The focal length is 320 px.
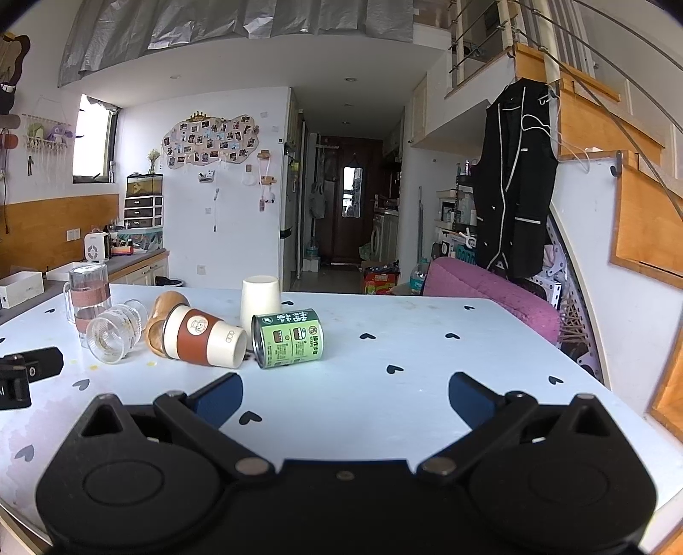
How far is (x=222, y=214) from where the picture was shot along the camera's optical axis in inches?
99.21

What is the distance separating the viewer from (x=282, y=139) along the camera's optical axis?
7.778ft

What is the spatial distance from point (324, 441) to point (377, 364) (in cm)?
17.9

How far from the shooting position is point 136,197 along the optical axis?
7.391 ft

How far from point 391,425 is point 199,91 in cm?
292.7

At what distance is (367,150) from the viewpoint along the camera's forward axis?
4.28m

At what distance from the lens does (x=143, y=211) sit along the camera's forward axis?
7.554ft

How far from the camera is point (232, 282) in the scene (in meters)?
2.70

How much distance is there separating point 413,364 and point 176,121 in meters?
2.95

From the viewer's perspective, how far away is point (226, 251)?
261.7cm

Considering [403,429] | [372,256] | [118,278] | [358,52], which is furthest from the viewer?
[372,256]

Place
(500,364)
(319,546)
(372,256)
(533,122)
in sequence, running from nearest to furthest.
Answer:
(319,546)
(500,364)
(533,122)
(372,256)

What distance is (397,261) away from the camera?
9.228ft

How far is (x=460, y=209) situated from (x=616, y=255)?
1.19 metres

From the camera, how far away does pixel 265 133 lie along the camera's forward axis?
2.35m

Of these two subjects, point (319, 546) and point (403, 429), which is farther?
point (403, 429)

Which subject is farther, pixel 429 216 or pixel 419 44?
pixel 429 216

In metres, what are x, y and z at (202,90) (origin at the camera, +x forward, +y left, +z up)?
(2.095, 1.250, 1.769)

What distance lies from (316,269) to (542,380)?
3907mm

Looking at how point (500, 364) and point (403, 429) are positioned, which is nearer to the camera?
point (403, 429)

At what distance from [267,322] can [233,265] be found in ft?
8.03

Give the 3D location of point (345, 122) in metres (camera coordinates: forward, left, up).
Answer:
(3.404, 0.035, 2.083)

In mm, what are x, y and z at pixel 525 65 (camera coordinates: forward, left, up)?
(752, -618, 804)
